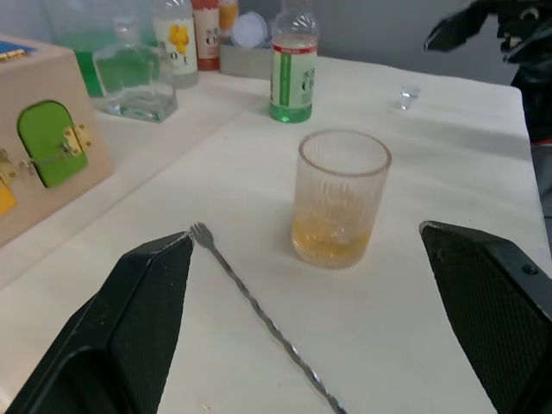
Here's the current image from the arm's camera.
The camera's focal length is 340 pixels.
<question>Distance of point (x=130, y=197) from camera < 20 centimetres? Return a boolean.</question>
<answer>false</answer>
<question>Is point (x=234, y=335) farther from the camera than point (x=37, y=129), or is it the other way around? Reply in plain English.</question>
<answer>It's point (x=37, y=129).</answer>
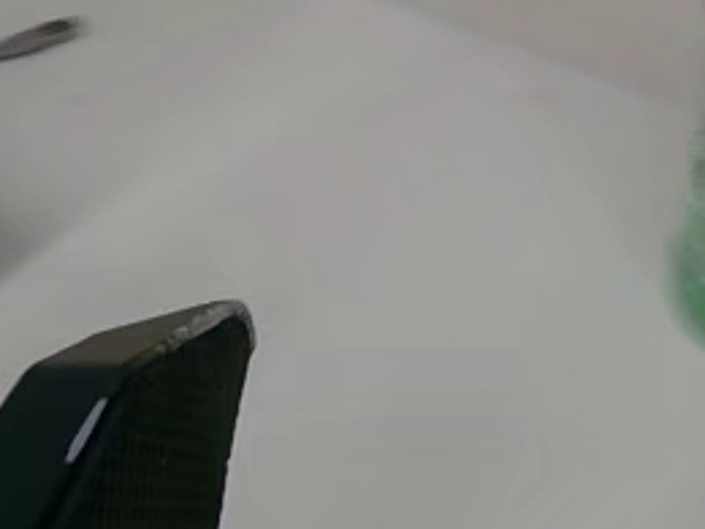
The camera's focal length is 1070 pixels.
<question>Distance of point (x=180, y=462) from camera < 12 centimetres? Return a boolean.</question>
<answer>true</answer>
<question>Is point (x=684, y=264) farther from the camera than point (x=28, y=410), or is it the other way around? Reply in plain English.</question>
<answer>It's point (x=684, y=264).</answer>
